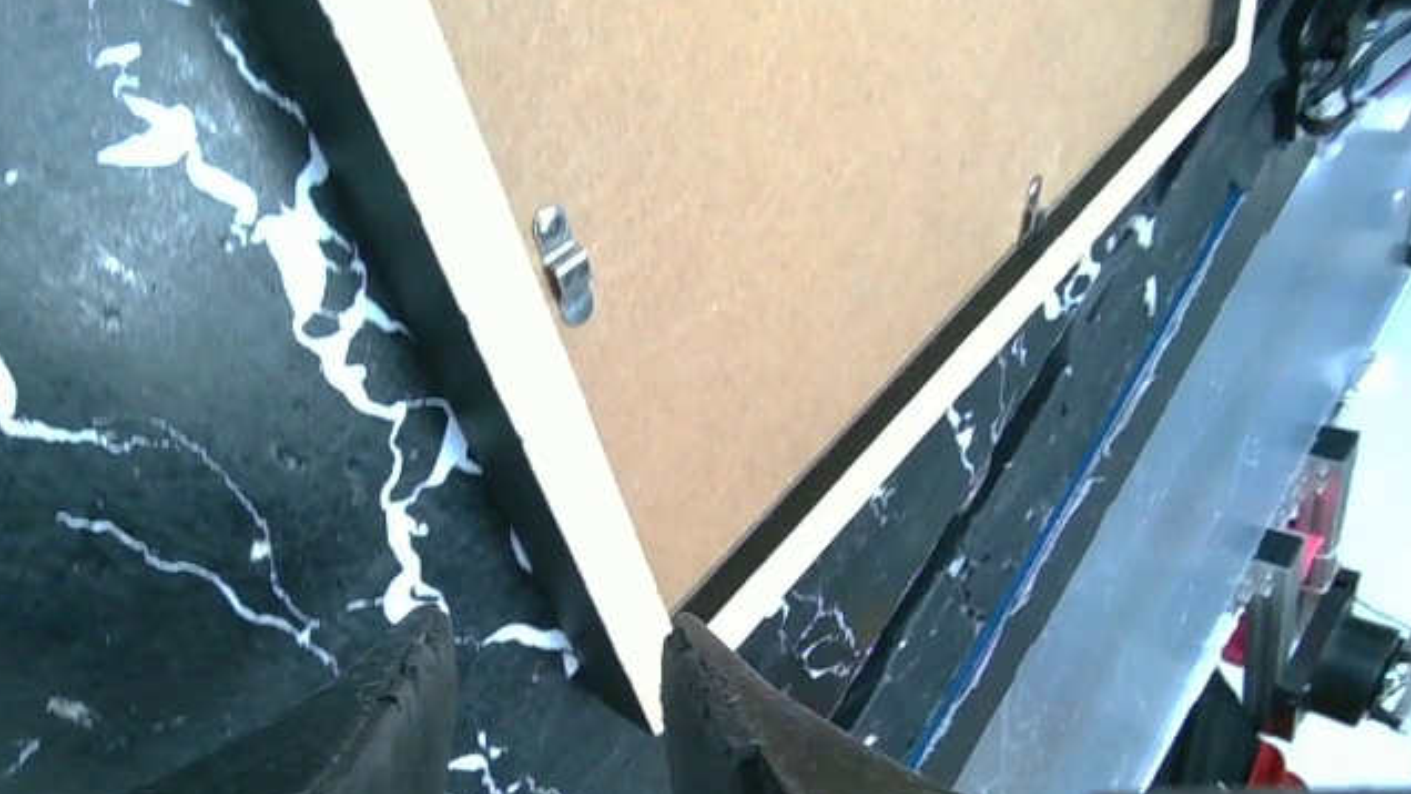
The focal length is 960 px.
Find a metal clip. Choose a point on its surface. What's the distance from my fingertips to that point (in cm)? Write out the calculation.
Where the fingertips would meet: at (552, 629), depth: about 14.9 cm
Metal clip: at (562, 256), depth: about 17.0 cm
Ahead = object depth - fingertip depth = 17.0 - 14.9 = 2.1 cm
Right of the fingertips: about 0.1 cm
Down from the fingertips: about -6.3 cm
Distance = sqrt(ahead^2 + right^2 + down^2) = sqrt(2.1^2 + 0.1^2 + (-6.3)^2) = 6.6 cm
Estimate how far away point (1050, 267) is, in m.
0.302
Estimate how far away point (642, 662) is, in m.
0.211
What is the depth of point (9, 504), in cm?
13.0
